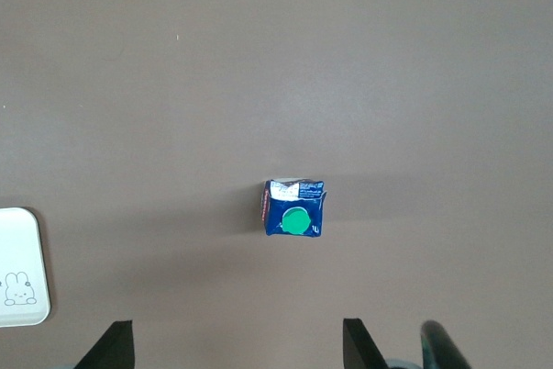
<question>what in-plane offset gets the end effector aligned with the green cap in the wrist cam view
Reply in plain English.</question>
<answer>Needs 2.1 inches right and 0.0 inches up to point at the green cap.</answer>
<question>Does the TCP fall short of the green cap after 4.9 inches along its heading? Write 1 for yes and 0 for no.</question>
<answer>1</answer>
